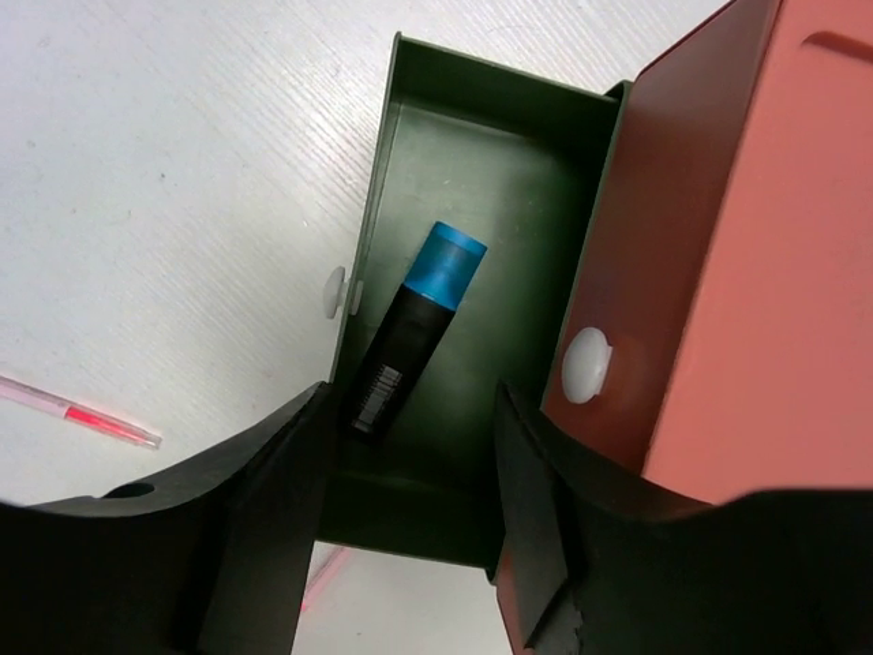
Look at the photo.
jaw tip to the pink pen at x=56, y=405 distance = 27.3 cm.
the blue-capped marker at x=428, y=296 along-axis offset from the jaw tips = 7.9 cm.
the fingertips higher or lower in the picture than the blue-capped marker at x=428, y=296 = Lower.
